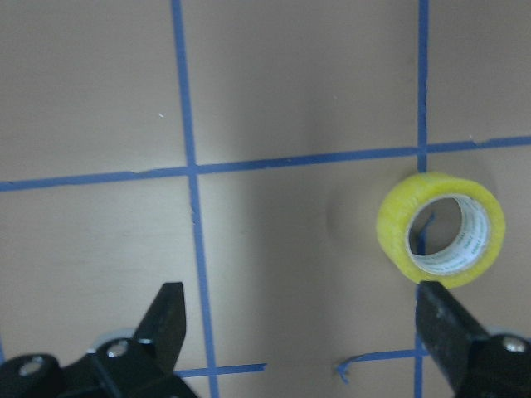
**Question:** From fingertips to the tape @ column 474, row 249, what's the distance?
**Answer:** 0.297 m

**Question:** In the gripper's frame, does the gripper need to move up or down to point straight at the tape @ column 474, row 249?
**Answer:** down

